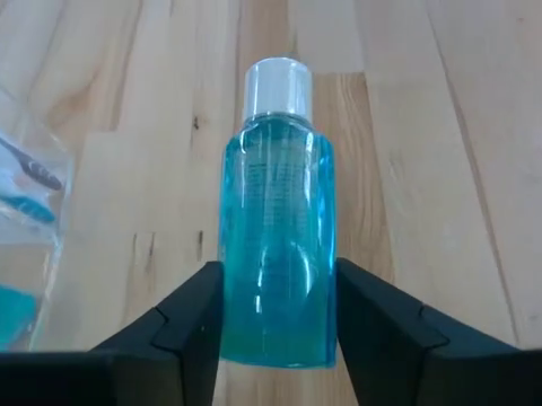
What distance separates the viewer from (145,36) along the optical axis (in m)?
0.26

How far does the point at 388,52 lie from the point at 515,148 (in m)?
0.09

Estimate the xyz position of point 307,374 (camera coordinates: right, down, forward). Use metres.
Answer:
(0.016, 0.074, 0.158)

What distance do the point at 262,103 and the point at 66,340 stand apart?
154 millimetres

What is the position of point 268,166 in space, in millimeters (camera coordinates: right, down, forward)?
(-1, -10, 105)

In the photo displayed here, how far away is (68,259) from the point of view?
19.3 cm

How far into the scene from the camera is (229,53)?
245 millimetres

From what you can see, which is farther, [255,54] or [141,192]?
[255,54]

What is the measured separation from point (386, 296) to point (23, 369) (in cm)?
6.9

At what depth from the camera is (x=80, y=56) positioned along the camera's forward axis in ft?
0.86

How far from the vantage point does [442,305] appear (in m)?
0.17

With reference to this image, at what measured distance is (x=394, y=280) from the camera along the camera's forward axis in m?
0.17

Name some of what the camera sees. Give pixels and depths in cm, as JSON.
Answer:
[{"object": "white cap", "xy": [278, 90], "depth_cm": 11.5}]

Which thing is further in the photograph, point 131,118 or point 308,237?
point 131,118

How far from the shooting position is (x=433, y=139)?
0.657ft

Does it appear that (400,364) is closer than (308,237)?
Yes

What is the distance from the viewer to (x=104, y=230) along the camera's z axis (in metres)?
0.20

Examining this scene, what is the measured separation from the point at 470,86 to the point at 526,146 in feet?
0.15
